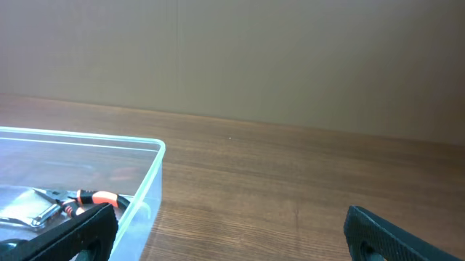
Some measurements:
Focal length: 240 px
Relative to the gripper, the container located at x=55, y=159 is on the left.
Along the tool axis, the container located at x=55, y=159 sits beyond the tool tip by 22cm.
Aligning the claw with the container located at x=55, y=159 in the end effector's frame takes 26cm left and 11cm down.
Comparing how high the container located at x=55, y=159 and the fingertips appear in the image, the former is higher.
